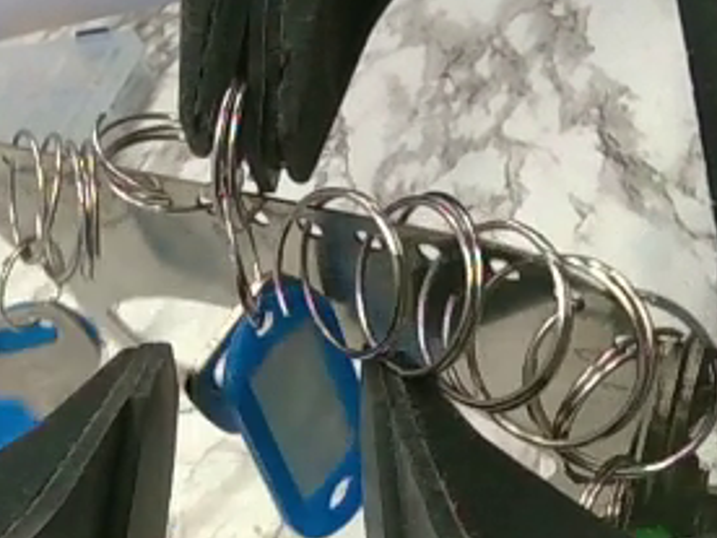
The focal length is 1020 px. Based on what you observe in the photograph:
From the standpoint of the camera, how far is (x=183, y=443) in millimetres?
476

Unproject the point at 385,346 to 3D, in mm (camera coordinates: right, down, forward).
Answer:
(3, 10, 136)

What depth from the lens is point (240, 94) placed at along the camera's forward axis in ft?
0.443

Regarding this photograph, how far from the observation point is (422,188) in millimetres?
554

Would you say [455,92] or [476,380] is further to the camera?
[455,92]

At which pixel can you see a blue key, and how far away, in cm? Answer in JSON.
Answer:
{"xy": [305, 424], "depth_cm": 15.2}

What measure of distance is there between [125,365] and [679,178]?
42.3 centimetres

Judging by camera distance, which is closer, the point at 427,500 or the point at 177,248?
the point at 427,500

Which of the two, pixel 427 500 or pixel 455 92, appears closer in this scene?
pixel 427 500

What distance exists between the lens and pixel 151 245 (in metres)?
0.150

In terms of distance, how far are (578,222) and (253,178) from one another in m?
0.382

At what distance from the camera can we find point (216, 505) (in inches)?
17.54

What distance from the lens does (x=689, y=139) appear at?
52.2cm

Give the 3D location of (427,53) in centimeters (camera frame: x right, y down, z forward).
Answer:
(4.3, -13.6, 64.3)

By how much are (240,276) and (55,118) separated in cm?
54.1

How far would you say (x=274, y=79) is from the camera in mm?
133

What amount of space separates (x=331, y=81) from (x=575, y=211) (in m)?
0.385

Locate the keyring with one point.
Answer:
[89, 214]

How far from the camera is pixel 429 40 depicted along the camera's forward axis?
0.651 m
